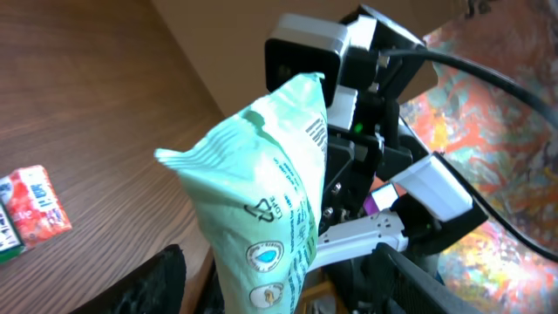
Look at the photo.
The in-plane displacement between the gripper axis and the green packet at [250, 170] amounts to 1 cm to the left and 3 cm up.
